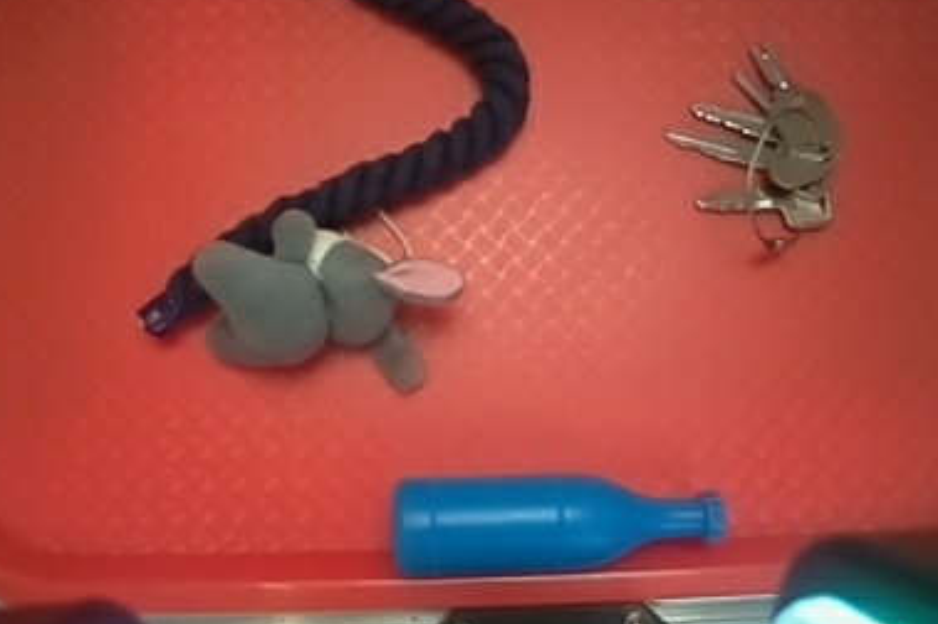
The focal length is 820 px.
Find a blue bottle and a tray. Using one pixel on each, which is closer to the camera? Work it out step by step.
Blue bottle: pixel (545, 526), depth ≈ 26.9 cm
Tray: pixel (102, 13), depth ≈ 30.6 cm
Depths: 26.9 < 30.6
Answer: blue bottle
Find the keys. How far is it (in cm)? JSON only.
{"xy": [775, 162], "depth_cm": 30.3}
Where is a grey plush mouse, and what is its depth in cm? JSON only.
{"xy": [295, 300], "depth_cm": 27.7}
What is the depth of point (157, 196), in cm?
30.0
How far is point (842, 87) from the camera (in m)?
0.311
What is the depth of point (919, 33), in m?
0.313
